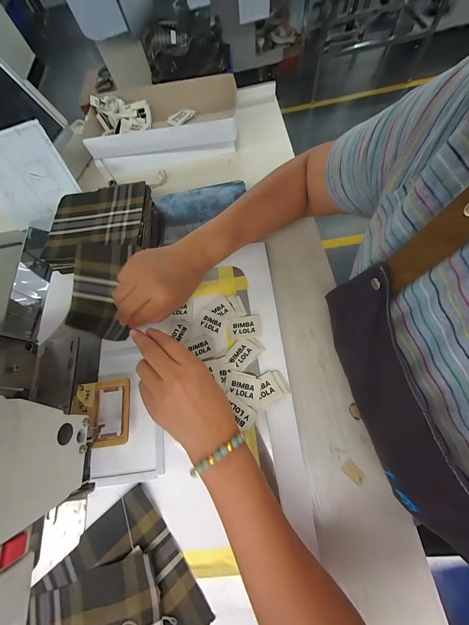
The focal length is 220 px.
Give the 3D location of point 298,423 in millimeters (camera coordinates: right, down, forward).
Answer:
(86, 148, 292)

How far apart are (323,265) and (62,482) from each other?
1.379 feet

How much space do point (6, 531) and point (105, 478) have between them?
15.0cm

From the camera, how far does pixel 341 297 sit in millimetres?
262

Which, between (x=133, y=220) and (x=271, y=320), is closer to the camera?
(x=271, y=320)

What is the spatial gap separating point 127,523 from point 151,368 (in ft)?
0.680

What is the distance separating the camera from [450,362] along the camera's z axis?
173 mm

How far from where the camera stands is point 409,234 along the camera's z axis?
196 millimetres

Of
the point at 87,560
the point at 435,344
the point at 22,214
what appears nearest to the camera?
the point at 435,344

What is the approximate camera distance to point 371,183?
23.7cm

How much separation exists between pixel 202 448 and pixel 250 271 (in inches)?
10.01

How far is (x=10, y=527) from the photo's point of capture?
0.491 ft

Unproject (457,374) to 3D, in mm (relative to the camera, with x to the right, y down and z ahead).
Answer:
(173, 48, 169)

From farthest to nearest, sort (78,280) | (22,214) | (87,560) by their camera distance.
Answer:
(22,214)
(78,280)
(87,560)

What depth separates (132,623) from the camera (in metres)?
0.224

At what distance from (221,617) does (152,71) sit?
2542 millimetres

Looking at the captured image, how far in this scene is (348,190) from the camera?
267 millimetres

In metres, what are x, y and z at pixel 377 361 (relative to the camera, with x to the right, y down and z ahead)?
(0.156, 0.053, 0.237)

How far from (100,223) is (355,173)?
1.289 feet

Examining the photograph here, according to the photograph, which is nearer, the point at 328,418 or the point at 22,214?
the point at 328,418

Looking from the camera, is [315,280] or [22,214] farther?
[22,214]

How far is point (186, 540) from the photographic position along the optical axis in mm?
249

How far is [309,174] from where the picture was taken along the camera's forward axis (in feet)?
1.058
